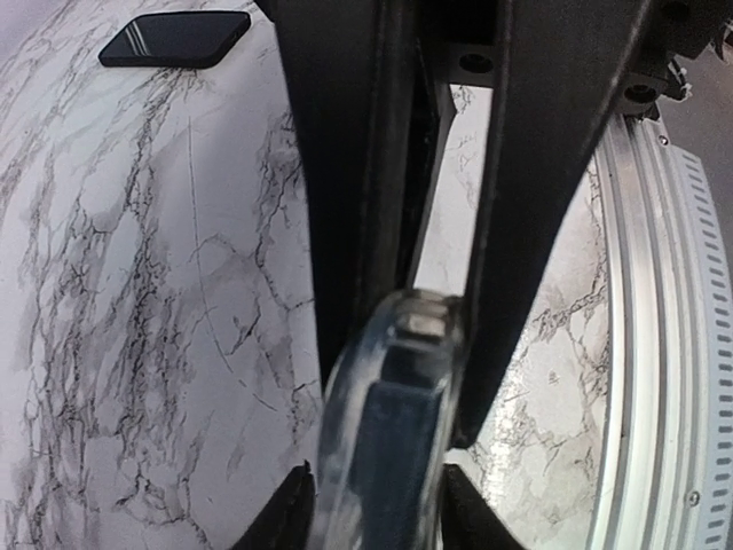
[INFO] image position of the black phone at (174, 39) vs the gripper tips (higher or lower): higher
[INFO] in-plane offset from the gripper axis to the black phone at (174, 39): left: 7 inches / up: 7 inches
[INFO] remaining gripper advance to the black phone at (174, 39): 11 inches
